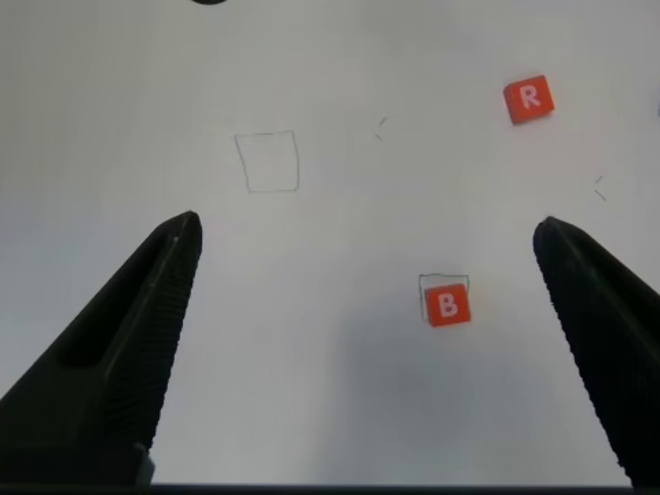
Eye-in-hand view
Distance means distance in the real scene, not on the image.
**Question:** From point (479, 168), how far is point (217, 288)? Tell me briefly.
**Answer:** It comes to 23.4 centimetres.

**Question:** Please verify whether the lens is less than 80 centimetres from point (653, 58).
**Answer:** yes

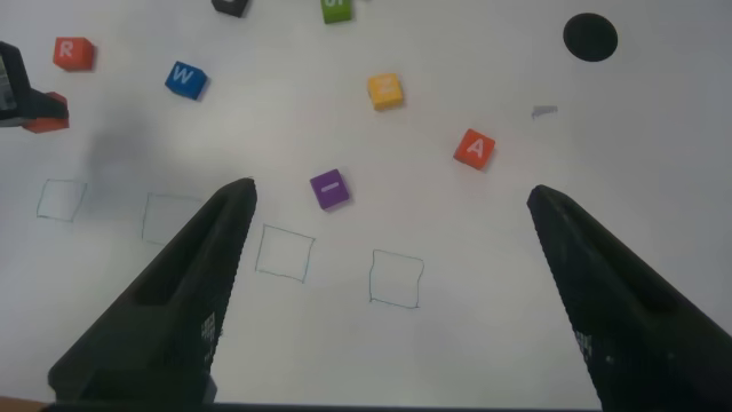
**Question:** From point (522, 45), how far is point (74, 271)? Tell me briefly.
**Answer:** It comes to 51.9 centimetres.

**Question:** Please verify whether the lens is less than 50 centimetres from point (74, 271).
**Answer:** yes

